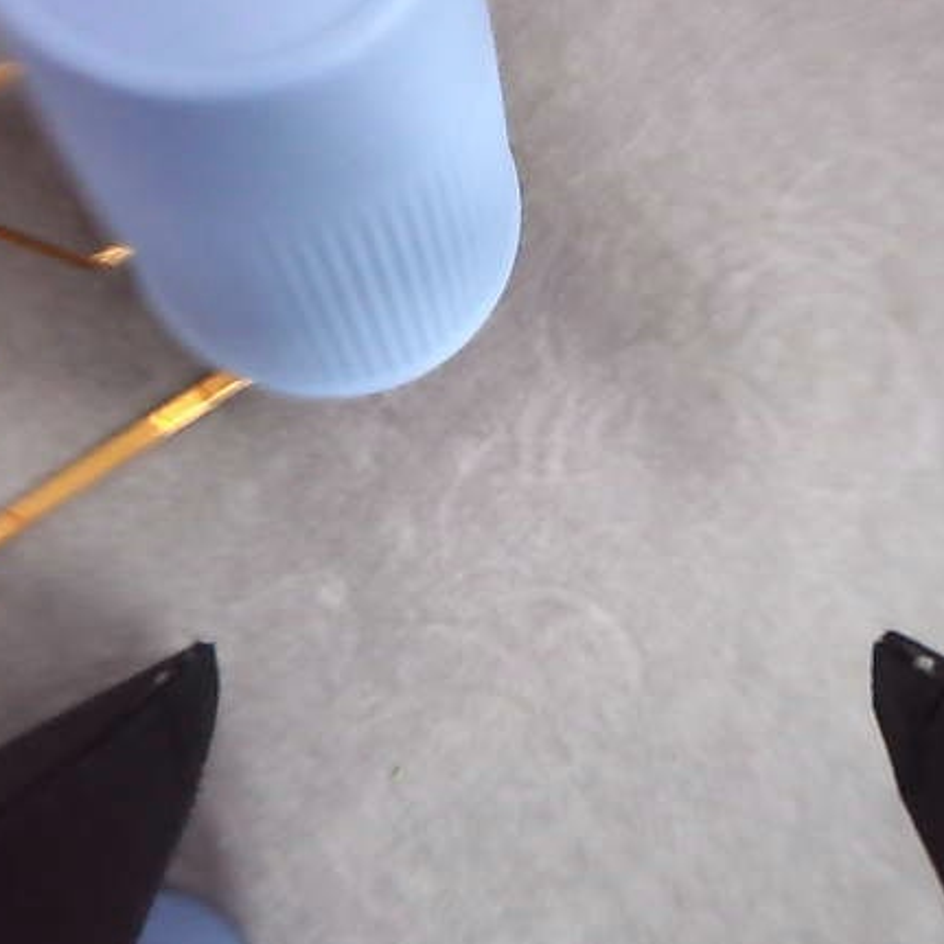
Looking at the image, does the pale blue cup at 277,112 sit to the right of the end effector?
no

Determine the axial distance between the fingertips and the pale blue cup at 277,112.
Something like 0.7 centimetres.

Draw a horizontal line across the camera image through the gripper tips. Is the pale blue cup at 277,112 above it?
Yes.

